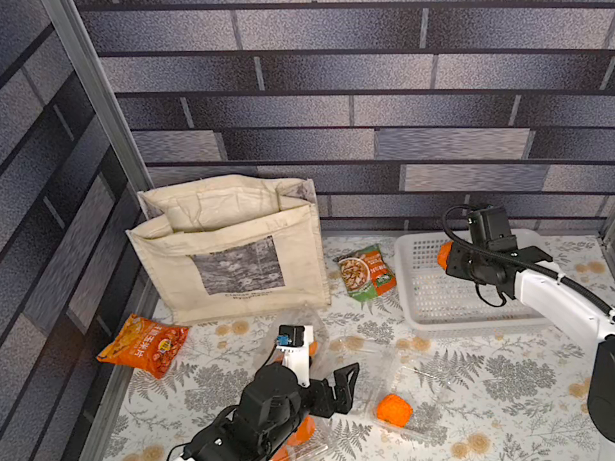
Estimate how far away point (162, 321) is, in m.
1.064
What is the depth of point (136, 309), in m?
1.144
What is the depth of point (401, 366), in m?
0.991
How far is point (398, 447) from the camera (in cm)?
88.4
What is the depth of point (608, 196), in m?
1.195
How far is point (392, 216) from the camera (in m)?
1.236
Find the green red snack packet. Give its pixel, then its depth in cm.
(366, 275), 113.4 cm
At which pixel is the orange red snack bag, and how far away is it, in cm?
(154, 347), 97.3 cm
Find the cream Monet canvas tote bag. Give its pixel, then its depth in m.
(225, 246), 0.876 m
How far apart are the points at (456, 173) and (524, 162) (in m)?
0.163
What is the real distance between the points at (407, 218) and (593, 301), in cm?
70.1
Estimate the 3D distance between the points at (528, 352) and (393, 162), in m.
0.534
